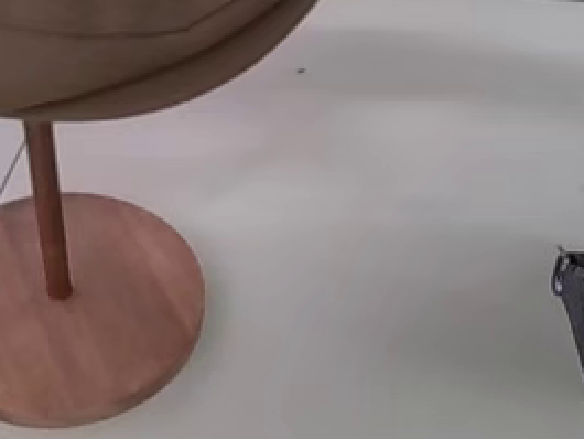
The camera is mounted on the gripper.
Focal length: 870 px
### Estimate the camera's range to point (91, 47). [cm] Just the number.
24.4

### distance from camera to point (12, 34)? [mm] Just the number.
238

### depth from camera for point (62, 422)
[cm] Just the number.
36.0

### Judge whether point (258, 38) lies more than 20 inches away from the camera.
no

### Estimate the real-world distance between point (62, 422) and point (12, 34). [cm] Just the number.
18.6

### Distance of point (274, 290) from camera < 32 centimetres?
no

